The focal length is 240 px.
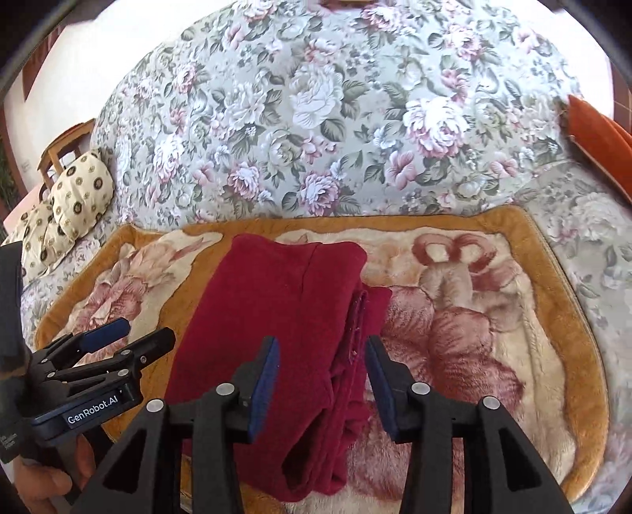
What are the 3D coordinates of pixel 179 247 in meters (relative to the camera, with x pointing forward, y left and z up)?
(0.466, 0.301, 0.071)

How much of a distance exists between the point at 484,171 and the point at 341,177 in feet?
0.857

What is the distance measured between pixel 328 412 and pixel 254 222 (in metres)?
0.409

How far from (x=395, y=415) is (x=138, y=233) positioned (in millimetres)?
770

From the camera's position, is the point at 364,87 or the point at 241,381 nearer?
the point at 241,381

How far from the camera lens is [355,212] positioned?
439mm

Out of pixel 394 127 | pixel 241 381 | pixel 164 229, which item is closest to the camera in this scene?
pixel 241 381

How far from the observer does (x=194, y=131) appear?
435 millimetres

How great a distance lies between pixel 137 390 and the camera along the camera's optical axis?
9.2 cm

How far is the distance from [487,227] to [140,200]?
2.696 ft

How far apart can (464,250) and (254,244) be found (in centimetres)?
28.9

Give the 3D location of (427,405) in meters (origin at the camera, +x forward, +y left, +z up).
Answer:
(0.065, -0.035, -0.040)

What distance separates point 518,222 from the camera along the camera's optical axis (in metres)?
0.286

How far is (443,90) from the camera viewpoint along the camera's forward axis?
0.293m

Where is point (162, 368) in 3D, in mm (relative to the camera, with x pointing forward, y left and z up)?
(254, 201, -113)

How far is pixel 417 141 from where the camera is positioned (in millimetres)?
347

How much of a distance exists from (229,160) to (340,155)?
0.748ft

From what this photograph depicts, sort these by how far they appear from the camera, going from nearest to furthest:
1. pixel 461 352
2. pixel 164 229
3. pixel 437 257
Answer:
pixel 461 352, pixel 437 257, pixel 164 229

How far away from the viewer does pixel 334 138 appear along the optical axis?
38.1cm

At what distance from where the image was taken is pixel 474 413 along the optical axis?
0.062m

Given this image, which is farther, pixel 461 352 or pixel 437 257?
pixel 437 257

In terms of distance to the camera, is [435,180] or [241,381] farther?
[435,180]

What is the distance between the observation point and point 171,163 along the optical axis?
47.3 cm
